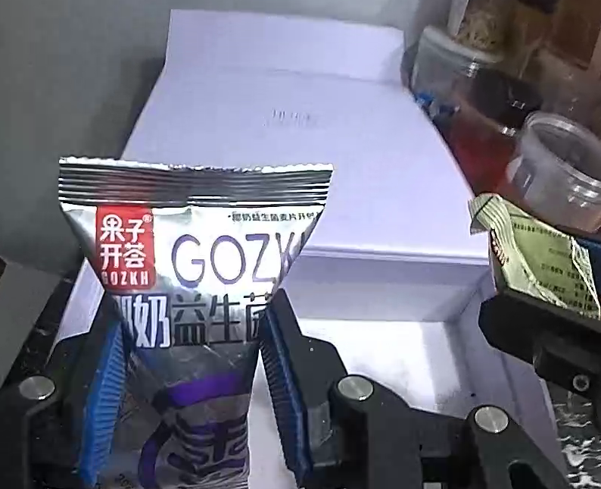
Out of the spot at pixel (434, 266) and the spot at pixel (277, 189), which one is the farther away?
the spot at pixel (434, 266)
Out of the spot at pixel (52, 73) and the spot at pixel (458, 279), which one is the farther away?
the spot at pixel (52, 73)
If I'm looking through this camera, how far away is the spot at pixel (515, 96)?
approx. 0.313 metres
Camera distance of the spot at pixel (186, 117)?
approx. 0.308 metres
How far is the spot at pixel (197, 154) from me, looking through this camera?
approx. 0.277 metres
